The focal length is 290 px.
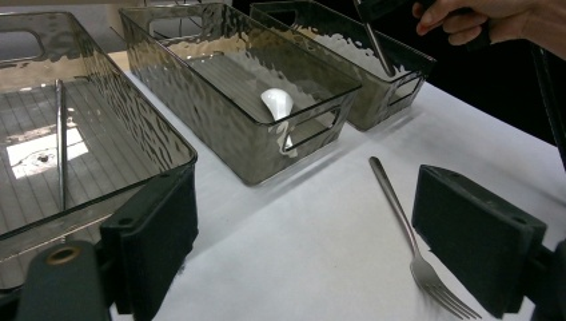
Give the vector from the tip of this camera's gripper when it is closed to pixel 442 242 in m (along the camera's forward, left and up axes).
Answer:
(-0.028, -0.038, -0.017)

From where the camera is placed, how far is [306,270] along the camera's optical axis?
9.07 inches

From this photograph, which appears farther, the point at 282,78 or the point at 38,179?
the point at 282,78

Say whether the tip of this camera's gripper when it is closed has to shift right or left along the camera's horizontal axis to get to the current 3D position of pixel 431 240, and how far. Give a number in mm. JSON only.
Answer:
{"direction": "right", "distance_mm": 37}

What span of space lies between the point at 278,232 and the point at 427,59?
356 millimetres

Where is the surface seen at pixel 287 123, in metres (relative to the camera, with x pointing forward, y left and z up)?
(0.248, -0.004, 0.032)

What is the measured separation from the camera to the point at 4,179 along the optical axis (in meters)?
0.23

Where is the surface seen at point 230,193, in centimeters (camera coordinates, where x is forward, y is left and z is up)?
(27.2, 4.9, -3.0)

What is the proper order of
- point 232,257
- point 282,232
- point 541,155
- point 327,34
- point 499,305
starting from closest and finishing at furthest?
point 499,305, point 232,257, point 282,232, point 541,155, point 327,34

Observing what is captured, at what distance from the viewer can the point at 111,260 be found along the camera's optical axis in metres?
0.06

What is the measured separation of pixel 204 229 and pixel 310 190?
4.35 inches

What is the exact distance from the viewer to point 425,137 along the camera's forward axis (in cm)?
41.2

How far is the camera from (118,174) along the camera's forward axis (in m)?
0.26

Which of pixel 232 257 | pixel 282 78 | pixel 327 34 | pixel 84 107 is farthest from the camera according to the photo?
pixel 327 34

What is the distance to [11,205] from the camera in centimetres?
21.7

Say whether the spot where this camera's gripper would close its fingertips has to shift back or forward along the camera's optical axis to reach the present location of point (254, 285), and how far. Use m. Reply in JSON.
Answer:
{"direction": "forward", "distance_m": 0.100}

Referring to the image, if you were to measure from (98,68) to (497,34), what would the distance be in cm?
43.1

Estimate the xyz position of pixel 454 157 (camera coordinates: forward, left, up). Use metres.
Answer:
(0.390, -0.232, 0.005)

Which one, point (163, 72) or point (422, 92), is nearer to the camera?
point (163, 72)

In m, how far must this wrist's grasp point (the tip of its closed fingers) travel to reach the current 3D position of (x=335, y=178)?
0.21

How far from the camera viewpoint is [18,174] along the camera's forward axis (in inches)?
9.33

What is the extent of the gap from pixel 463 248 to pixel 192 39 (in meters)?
0.44

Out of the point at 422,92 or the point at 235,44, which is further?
the point at 422,92

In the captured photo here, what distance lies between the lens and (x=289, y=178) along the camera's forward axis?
30.0cm

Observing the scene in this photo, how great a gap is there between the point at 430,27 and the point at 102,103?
387 millimetres

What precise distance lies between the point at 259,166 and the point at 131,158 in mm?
123

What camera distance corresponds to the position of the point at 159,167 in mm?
261
